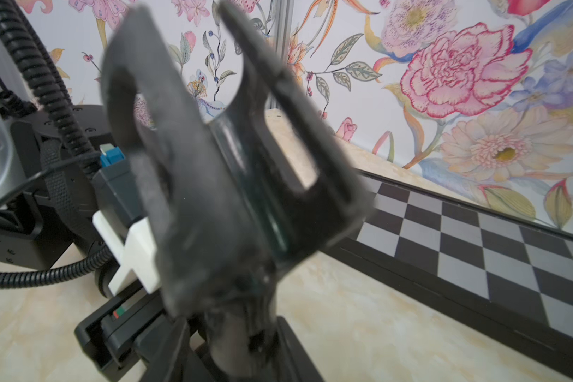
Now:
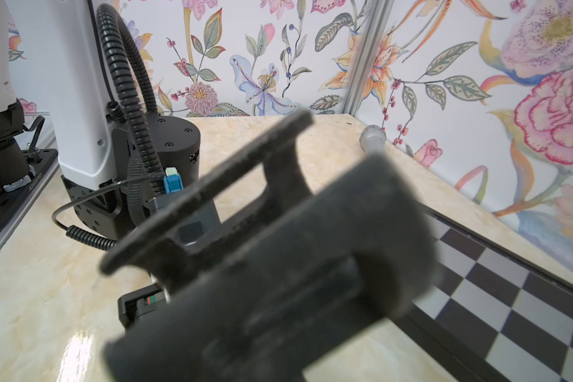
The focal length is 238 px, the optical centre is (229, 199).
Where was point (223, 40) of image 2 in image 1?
out of view
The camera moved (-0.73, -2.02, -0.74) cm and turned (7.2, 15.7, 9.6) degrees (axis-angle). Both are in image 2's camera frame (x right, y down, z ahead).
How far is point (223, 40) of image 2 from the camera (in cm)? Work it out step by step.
In image 1: out of view, so can't triangulate
Depth by eye ≈ 61.6 cm
